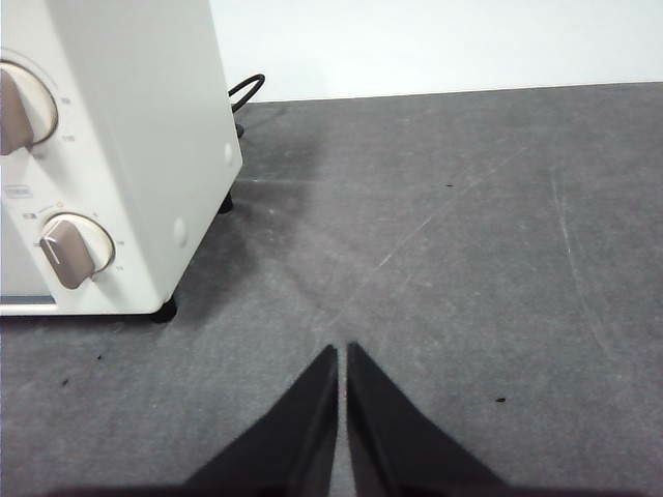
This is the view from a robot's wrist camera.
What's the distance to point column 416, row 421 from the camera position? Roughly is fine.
8 cm
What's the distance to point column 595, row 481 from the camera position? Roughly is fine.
20 cm
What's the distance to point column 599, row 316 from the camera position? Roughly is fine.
29 cm
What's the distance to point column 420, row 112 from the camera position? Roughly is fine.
62 cm
